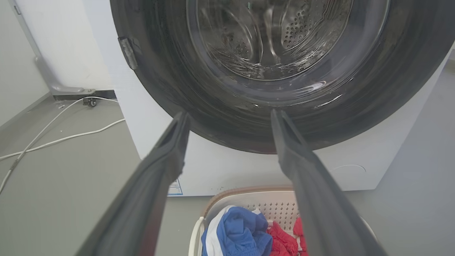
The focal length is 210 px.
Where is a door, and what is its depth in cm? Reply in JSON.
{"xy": [158, 71], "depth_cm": 32.2}
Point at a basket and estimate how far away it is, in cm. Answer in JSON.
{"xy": [267, 198], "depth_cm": 45.2}
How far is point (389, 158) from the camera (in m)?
0.491
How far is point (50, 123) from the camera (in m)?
0.907
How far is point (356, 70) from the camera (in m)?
0.356
